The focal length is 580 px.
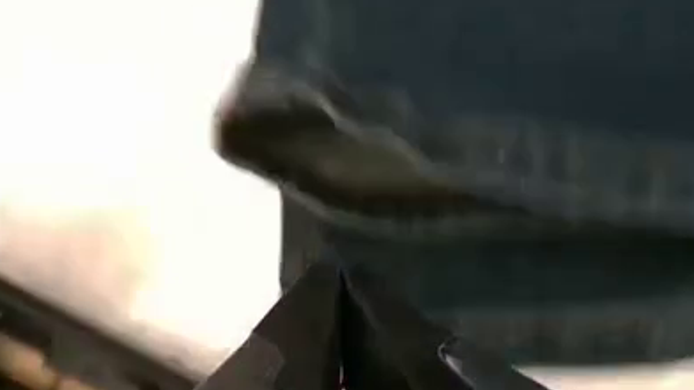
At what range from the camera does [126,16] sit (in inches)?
9.55

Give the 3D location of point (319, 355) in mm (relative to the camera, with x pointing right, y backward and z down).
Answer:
(-3, -69, 19)

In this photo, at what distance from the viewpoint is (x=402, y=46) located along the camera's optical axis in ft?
0.712

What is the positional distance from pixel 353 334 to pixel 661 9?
184 mm

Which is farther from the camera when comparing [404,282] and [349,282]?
[404,282]

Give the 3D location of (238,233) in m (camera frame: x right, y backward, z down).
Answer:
(-0.050, -0.260, 0.017)

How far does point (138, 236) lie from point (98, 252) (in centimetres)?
2.4

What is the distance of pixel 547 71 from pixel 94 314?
9.14 inches

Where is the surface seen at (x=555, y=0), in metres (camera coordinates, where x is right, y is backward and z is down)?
(0.073, -0.212, -0.069)

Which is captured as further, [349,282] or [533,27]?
[533,27]

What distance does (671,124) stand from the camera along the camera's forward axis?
215 mm

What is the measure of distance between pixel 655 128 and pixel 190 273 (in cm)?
20.0

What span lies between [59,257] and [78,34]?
0.109 m

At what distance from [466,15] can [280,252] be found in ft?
0.414

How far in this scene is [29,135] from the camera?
258 millimetres

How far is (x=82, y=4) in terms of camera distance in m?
0.243

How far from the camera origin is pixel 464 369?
0.067 metres

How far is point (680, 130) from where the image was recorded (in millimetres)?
215

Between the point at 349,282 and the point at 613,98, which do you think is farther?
the point at 613,98

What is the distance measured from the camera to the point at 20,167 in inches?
10.30

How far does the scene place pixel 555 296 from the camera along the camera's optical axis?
0.228 metres
